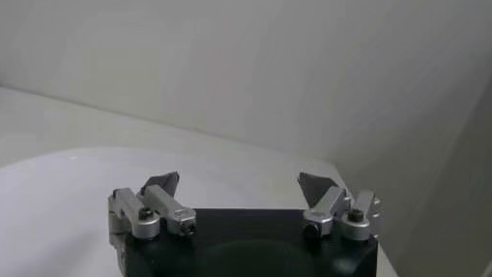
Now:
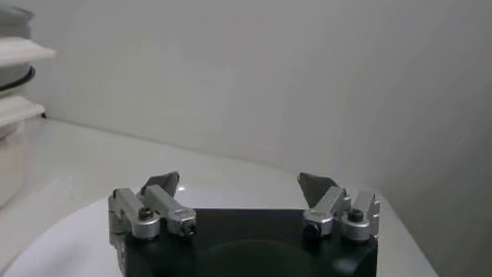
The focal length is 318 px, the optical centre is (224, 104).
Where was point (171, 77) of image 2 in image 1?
[128, 46]
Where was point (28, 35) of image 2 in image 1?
out of view
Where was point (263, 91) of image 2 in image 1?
[220, 63]
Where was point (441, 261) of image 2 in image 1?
[386, 233]
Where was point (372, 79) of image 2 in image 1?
[326, 55]
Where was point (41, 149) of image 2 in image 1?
out of view
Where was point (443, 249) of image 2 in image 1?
[388, 221]
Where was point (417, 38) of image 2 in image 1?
[369, 15]
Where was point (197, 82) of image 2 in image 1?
[155, 52]
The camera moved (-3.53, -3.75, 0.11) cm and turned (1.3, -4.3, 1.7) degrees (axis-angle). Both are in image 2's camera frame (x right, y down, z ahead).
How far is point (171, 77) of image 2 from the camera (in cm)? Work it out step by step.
In image 1: (128, 46)
Lens distortion: small
Without the rotation = (128, 46) rotated by (-1.3, 4.3, -1.7) degrees = (152, 57)
Parallax in y = 57 - 77 = -20 px
Pixels from centre = 57 - 104 = -47 px
Depth = (focal length × move down - pixels from centre × move ahead) / parallax = (318 × (-3.75) - (-47) × 0.11) / (-20) = (-1192.5 - (-5.17)) / (-20) = -1187.33 / (-20) = 59.4 cm
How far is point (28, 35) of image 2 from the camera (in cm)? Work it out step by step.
In image 1: out of view, so can't triangulate
Estimated depth ≈ 35.4 cm
